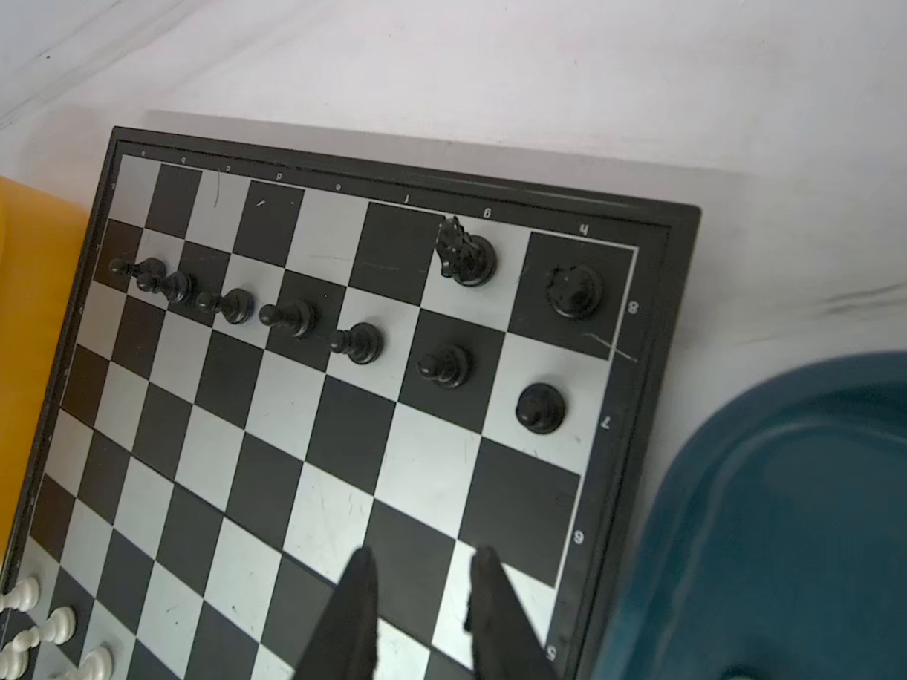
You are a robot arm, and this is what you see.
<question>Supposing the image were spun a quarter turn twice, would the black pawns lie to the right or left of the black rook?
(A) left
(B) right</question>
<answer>(B) right</answer>
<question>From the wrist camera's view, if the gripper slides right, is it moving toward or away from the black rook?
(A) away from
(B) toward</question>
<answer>(B) toward</answer>
